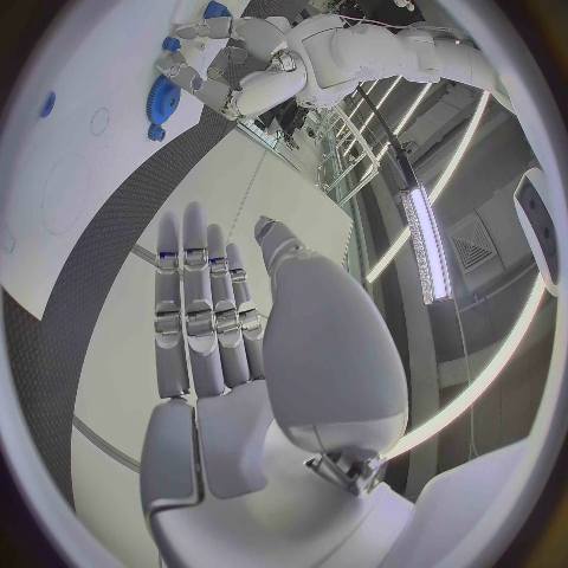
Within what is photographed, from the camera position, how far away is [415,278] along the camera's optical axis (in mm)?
1644

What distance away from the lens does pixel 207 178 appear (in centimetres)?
83.6

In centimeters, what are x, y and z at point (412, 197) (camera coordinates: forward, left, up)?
(46.3, -53.3, 27.7)

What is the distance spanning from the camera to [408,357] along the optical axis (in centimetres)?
156.8

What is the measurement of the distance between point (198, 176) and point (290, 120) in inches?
46.17

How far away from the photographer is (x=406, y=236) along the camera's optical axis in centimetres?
165.3

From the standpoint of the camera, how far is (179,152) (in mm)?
246

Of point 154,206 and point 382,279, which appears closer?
point 154,206

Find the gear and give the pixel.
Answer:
(163, 97)

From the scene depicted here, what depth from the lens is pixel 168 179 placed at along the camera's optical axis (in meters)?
0.263

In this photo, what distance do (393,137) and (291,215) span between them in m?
0.749

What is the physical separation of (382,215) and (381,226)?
0.160 metres

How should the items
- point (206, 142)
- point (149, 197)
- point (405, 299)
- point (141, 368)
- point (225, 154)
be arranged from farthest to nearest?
point (405, 299) → point (225, 154) → point (141, 368) → point (206, 142) → point (149, 197)

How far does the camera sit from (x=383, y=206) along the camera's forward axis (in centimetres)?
225.1

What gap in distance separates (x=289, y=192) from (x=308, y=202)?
0.163 meters

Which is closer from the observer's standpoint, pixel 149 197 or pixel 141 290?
pixel 149 197

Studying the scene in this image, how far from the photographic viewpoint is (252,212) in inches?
38.55

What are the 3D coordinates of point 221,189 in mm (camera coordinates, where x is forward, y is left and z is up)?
(883, 349, 464)
